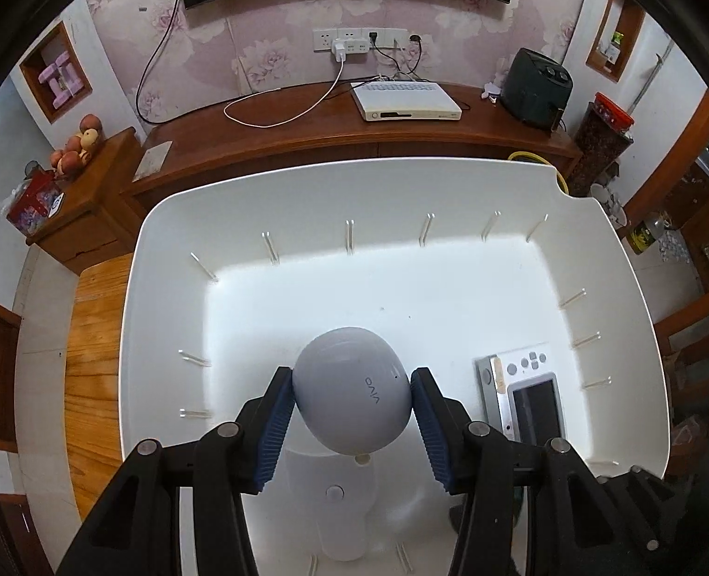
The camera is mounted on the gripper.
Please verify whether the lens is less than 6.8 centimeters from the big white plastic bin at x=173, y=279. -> No.
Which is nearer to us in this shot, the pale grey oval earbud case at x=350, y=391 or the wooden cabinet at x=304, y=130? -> pale grey oval earbud case
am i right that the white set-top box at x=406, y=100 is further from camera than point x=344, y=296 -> Yes.
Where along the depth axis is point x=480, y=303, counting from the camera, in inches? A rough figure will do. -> 8
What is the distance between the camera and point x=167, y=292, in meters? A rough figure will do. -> 0.15
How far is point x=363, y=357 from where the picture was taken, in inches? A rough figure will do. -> 4
